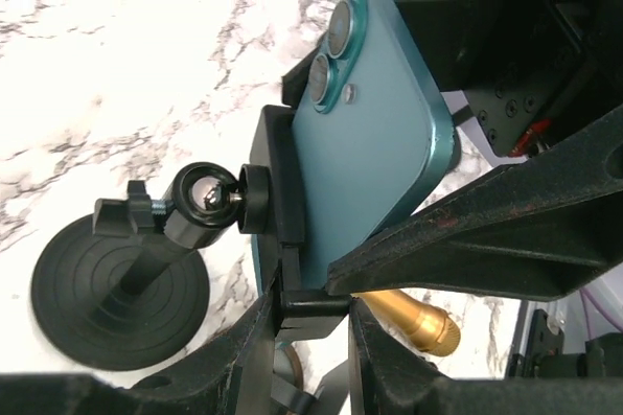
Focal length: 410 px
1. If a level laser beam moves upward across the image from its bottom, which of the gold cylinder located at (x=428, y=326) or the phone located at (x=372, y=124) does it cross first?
The gold cylinder
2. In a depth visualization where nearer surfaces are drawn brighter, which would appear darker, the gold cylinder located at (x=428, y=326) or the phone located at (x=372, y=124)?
The gold cylinder
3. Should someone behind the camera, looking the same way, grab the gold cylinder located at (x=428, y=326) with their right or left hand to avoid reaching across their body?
Right
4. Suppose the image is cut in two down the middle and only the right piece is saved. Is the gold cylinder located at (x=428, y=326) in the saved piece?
Yes
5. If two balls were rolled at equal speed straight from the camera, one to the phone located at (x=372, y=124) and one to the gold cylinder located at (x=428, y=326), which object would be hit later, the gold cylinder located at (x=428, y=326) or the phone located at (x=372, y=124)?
The gold cylinder
